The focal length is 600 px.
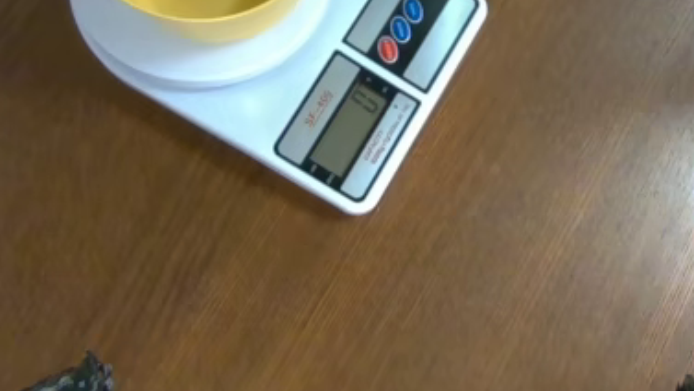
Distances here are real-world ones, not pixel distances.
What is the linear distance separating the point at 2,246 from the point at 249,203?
0.133 metres

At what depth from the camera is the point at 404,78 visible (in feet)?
1.100

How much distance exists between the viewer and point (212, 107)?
1.070ft

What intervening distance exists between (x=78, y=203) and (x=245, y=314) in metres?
0.111

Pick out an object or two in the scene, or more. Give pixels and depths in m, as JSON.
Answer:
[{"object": "scale", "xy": [363, 104], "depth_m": 0.331}]

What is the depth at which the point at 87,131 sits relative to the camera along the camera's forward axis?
35.0cm

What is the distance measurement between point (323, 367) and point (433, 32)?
19.7cm

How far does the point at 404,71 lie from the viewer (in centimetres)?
33.6

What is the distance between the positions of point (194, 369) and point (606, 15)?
0.320m

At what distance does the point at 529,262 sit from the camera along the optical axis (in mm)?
330

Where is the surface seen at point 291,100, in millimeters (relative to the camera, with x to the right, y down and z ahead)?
(-29, -51, 328)

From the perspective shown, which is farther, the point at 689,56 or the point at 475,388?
the point at 689,56

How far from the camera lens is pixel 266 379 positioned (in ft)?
1.048

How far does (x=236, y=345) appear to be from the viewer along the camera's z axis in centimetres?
32.3

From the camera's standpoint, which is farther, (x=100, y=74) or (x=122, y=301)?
(x=100, y=74)

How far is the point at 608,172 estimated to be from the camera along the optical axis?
1.118ft

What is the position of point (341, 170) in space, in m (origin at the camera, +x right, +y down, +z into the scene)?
(-0.002, -0.013, 0.324)
